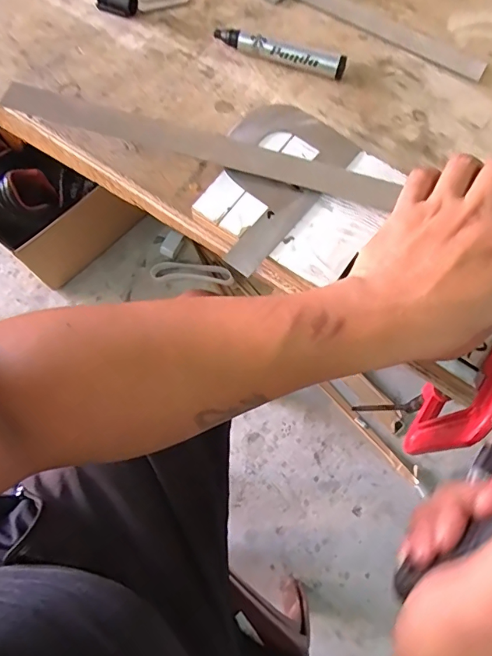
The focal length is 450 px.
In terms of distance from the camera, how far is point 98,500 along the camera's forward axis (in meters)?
0.439

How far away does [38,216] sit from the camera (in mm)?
996

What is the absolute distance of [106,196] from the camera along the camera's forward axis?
101.6 cm

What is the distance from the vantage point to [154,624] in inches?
13.12

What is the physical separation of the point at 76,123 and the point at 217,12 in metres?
0.172

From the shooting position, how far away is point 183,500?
0.486 metres

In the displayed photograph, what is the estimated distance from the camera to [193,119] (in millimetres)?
381

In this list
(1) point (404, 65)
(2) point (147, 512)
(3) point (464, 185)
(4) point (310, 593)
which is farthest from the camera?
(4) point (310, 593)

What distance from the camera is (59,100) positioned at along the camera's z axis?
38.0cm

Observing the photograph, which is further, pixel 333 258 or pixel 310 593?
pixel 310 593

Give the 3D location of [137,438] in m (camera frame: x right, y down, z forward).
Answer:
(-0.064, 0.066, 0.267)

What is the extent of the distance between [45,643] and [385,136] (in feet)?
1.452

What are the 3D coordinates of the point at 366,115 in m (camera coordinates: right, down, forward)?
(0.104, -0.183, 0.385)

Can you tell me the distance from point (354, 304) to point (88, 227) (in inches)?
36.97

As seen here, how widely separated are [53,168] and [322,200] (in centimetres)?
93.4

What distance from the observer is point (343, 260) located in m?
0.324

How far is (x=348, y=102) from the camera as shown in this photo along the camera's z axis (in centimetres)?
38.7

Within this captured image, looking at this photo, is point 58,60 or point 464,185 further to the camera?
point 58,60

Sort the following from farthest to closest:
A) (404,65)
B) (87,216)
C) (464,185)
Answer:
(87,216) > (404,65) > (464,185)

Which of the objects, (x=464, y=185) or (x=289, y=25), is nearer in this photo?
(x=464, y=185)

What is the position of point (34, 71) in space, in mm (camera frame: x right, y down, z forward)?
(-183, -221, 391)

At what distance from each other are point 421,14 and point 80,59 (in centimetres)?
31.8

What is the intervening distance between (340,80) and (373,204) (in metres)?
0.133
